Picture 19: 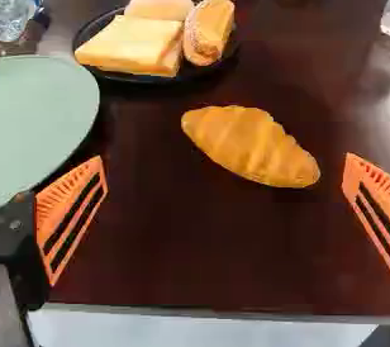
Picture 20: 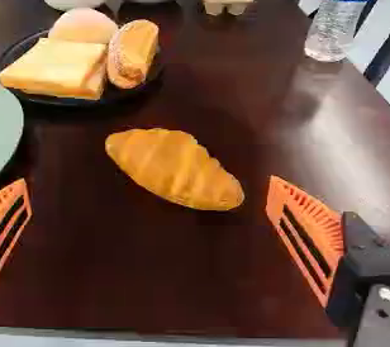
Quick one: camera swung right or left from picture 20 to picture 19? left
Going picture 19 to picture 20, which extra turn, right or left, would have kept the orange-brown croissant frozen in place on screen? left
